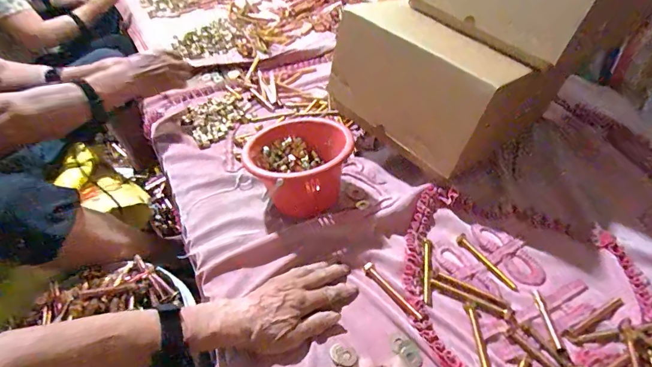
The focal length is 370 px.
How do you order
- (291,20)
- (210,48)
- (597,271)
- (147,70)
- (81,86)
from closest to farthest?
1. (597,271)
2. (81,86)
3. (147,70)
4. (210,48)
5. (291,20)

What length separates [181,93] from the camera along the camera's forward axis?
93.1 centimetres

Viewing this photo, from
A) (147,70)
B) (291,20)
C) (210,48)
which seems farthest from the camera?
(291,20)

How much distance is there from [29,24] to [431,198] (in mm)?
1396

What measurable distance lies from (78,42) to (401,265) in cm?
134.5

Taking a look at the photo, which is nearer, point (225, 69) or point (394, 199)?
point (394, 199)

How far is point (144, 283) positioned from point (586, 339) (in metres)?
0.659

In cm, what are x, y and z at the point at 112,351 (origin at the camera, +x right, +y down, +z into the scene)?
(-20.7, 16.3, 36.2)

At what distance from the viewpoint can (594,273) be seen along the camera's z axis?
530 mm

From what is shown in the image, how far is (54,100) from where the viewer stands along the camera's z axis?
0.629m

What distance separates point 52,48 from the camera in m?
1.302

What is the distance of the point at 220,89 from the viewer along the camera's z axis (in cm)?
94.9

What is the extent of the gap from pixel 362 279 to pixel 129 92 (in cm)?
61.1

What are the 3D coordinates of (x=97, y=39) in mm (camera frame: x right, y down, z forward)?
(-769, -485, 1254)

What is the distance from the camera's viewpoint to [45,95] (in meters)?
0.609

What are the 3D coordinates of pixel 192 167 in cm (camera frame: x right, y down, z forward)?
(-26.6, -3.3, 74.2)

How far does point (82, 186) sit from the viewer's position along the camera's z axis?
0.968 meters

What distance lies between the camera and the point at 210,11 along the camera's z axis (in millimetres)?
1410

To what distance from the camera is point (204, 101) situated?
897 millimetres

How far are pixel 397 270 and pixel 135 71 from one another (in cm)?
62.7

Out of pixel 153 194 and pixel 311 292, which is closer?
pixel 311 292

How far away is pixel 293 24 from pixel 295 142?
813 mm

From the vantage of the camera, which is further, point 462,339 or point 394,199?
point 394,199
